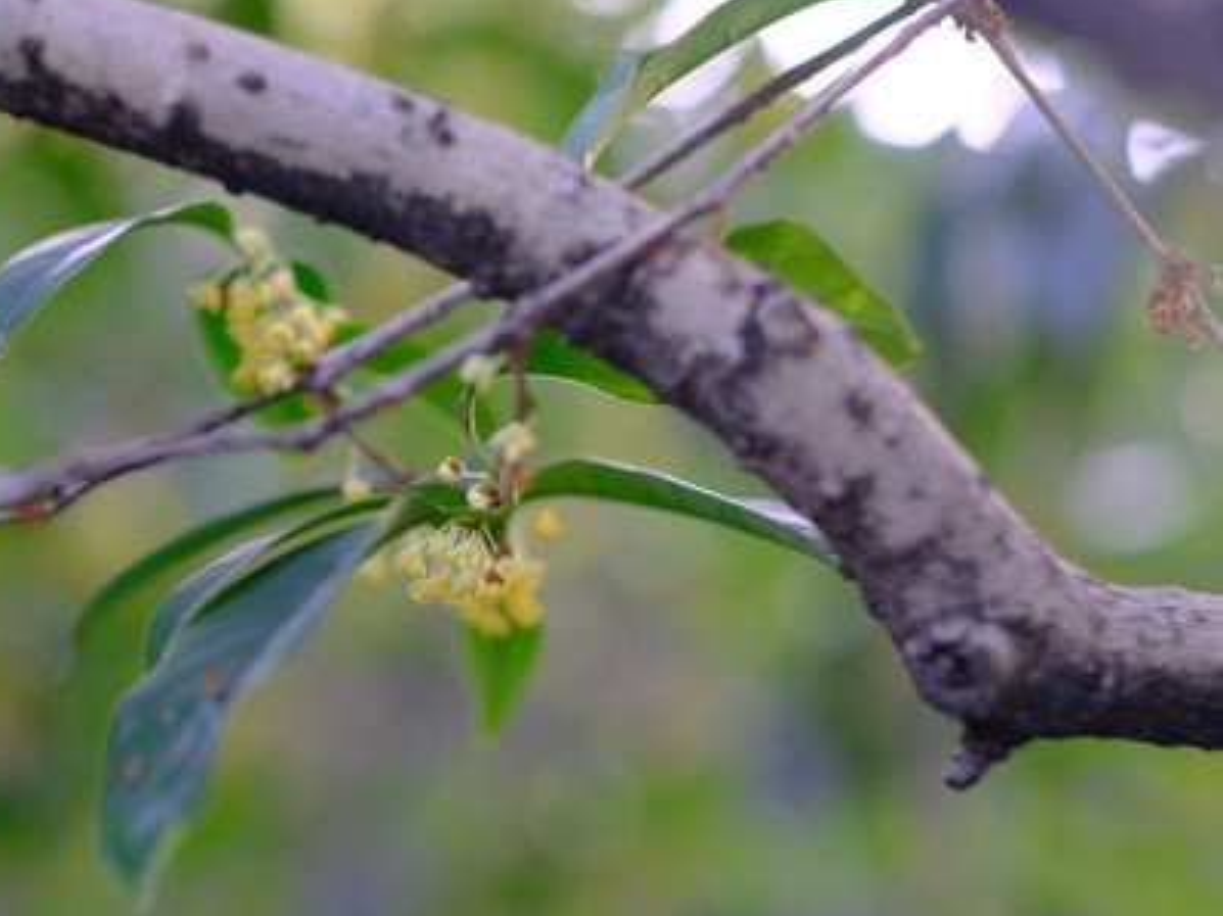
Distance of the flower cluster at [473, 574] from the lens? Reply in plain English. Answer: The range from the camera to the flower cluster at [473, 574] is 40.5 cm.
Determine whether the knot on branch at [960, 666] is positioned at a distance of less than 20 cm from the camera. Answer: No.
So how far away from us is point [1157, 712] in this picture? Reply in plain English. Answer: The z-distance from the camera to point [1157, 712] is 35.5 cm.
Estimate depth: point [761, 378]. Reply in plain English. Answer: Along the camera's viewing axis, point [761, 378] is 32.9 cm out.
The flower cluster at [473, 574] to the knot on branch at [960, 666], how far? Reply in plain English. Answer: Going straight from the flower cluster at [473, 574] to the knot on branch at [960, 666] covers 9.7 cm.
